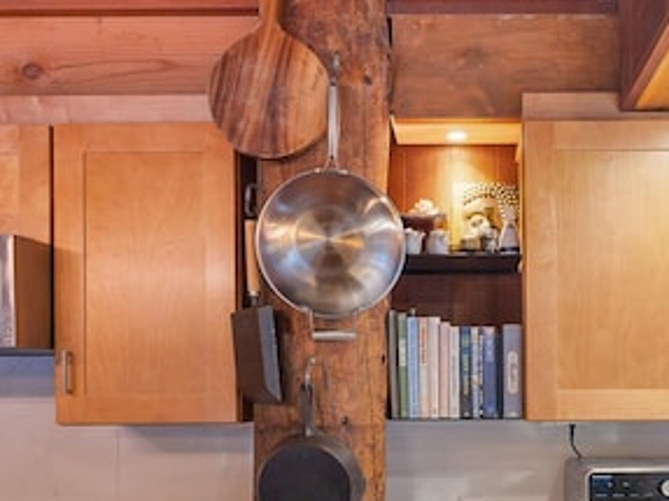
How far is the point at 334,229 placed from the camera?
5.65ft

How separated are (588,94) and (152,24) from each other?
3.81ft

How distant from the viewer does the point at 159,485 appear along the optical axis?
7.06 ft

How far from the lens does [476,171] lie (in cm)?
211

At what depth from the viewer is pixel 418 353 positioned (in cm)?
185

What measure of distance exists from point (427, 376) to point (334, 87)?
0.72 meters

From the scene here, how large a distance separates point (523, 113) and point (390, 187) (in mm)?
472

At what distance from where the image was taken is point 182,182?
195 centimetres

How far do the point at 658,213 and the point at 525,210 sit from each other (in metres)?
0.31

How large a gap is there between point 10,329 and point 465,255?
3.50 feet

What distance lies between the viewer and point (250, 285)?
1931mm

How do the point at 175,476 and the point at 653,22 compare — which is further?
the point at 175,476

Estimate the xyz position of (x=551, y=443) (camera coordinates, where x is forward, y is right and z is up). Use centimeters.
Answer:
(198, 60, -54)

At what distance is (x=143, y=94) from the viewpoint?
2.15 meters

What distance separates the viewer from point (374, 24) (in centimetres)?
188

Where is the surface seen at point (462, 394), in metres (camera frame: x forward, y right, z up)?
(1.83, 0.32, -0.36)

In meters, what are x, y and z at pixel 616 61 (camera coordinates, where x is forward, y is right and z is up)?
(1.90, 0.73, 0.49)

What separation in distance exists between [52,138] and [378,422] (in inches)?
41.5

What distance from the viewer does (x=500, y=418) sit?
71.2 inches

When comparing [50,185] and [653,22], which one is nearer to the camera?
[653,22]
